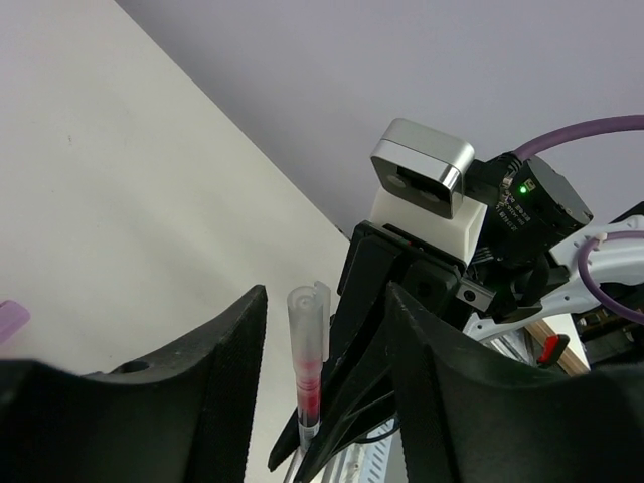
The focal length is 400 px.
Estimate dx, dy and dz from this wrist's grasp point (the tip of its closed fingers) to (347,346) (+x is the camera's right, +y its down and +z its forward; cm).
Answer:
(1.2, 3.4, 5.1)

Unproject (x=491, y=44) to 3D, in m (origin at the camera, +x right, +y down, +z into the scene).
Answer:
(0.243, -0.294, 0.581)

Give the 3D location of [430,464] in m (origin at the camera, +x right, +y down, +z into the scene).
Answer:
(0.021, 0.046, 0.082)

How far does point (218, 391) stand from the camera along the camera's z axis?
84 millimetres

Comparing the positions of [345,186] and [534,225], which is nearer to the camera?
[534,225]

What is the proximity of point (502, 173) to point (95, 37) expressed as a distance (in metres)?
0.634

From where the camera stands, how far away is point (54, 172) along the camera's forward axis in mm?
412

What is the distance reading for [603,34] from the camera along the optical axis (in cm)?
53.7

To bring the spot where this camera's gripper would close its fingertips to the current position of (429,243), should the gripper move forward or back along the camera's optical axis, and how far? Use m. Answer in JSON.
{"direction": "forward", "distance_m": 0.057}

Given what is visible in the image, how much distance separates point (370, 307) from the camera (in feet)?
0.658

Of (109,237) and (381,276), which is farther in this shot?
(109,237)

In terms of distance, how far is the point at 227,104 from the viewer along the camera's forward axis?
74.6 cm

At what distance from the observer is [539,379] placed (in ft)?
0.205

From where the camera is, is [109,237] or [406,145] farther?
[109,237]

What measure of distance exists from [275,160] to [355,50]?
0.253 meters

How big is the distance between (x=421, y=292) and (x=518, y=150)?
3.10 inches

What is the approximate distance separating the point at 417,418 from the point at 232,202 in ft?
1.712

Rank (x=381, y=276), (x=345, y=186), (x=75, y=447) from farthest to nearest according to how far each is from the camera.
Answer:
(x=345, y=186) → (x=381, y=276) → (x=75, y=447)

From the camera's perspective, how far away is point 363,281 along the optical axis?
20.3 centimetres

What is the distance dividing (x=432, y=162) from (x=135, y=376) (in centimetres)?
13.8

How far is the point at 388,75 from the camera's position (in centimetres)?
64.4

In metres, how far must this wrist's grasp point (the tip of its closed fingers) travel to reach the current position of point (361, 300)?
0.058

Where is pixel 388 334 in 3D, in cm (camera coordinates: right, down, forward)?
(2.0, 3.1, 13.2)

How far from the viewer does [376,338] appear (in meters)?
0.196

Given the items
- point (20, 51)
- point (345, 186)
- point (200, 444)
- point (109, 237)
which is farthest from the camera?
point (345, 186)

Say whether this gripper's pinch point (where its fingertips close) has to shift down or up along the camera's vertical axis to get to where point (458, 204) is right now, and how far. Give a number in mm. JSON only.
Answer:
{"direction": "up", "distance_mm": 36}
